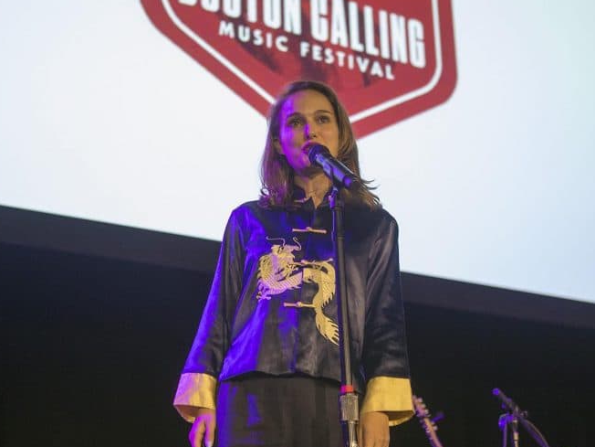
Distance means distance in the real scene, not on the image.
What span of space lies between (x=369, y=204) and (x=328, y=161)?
0.30m

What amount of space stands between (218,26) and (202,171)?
1.72ft

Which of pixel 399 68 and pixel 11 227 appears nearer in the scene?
pixel 11 227

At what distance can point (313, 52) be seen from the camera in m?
3.20

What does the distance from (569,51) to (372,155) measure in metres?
1.23

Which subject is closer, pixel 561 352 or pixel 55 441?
pixel 55 441

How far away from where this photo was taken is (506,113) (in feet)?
11.8

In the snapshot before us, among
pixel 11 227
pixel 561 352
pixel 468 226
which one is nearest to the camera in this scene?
pixel 11 227

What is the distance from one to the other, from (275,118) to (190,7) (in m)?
1.06

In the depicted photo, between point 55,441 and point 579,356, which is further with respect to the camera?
point 579,356

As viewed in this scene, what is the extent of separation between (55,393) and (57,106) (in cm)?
98

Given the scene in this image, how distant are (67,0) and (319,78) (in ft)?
2.99

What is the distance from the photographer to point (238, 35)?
3083 millimetres

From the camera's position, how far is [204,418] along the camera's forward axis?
179cm

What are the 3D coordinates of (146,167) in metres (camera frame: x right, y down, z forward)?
(-0.48, -0.18, 2.84)

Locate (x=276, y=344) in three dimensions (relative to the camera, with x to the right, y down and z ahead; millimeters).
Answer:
(-41, 241, 1775)

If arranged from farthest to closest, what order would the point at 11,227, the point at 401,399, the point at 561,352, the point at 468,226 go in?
the point at 561,352, the point at 468,226, the point at 11,227, the point at 401,399

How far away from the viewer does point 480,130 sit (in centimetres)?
350

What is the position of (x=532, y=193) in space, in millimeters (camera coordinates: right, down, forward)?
(934, -120, 3549)

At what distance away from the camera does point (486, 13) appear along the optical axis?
12.2 ft

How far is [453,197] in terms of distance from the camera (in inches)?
132

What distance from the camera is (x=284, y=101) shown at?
2.14 m

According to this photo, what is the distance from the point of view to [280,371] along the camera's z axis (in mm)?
1746
